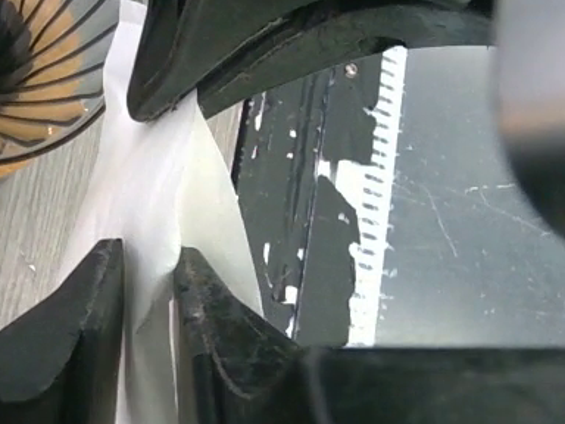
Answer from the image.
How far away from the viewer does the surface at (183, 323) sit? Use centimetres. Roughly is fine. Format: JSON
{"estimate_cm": 9}
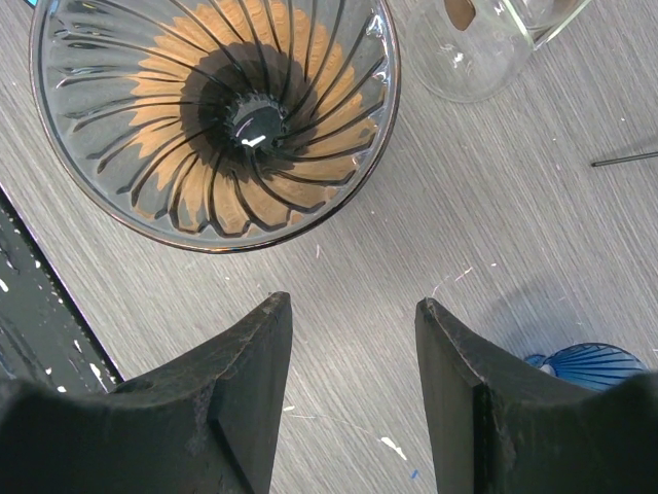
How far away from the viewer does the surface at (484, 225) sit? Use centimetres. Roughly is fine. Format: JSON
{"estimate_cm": 34}
